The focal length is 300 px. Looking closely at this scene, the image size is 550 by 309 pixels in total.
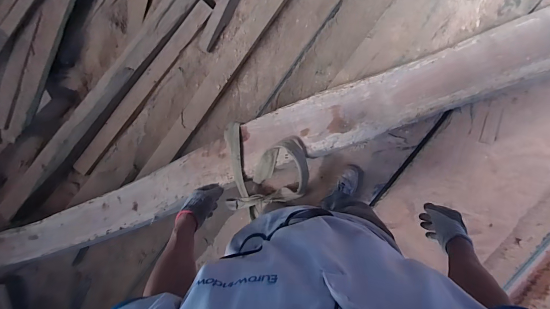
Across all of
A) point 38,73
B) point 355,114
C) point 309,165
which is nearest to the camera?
point 355,114

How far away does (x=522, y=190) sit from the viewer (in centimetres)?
128.6

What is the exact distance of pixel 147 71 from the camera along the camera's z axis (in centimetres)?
186.4

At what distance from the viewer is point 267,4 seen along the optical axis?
67.88 inches

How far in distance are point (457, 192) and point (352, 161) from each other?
0.47 metres

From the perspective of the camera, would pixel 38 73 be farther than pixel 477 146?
Yes

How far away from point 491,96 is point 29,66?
2476mm

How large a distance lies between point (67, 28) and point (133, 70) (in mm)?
500

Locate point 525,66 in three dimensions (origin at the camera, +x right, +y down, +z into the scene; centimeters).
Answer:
(92.2, -32.6, 110.4)

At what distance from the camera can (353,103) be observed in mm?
1264

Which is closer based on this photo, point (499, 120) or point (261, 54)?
point (499, 120)

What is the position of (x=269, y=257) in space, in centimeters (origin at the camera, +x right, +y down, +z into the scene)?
(-0.6, 12.3, 35.7)

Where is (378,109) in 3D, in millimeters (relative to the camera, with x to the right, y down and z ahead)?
(426, -185, 1243)

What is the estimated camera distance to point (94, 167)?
1.98 metres

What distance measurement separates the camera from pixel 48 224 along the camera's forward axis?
168.0 cm

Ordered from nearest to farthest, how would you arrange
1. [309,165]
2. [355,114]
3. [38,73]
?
[355,114] → [309,165] → [38,73]

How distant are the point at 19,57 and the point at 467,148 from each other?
249.2 cm

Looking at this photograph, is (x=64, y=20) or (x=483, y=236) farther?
(x=64, y=20)

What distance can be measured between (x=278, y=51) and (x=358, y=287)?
171.0cm

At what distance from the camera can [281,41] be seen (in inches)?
71.30

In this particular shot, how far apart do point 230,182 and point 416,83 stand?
0.91 meters

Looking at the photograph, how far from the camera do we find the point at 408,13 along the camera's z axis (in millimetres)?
1370

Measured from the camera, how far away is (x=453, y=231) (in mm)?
625
